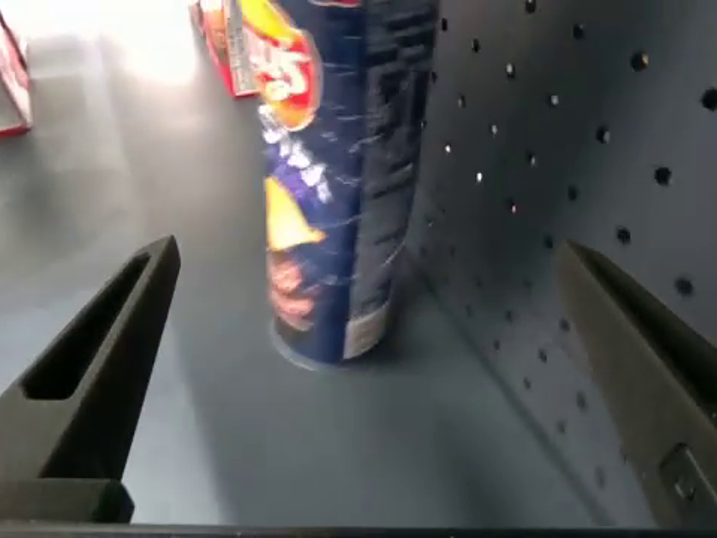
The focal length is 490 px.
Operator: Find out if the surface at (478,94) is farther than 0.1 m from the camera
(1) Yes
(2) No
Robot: (1)
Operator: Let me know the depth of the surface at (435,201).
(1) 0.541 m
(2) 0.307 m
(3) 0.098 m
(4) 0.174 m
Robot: (2)
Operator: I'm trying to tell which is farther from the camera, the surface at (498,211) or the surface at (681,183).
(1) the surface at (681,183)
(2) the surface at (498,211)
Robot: (2)
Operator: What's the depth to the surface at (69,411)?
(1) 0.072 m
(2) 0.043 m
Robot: (1)
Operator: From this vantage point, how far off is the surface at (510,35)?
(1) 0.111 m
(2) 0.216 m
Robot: (2)
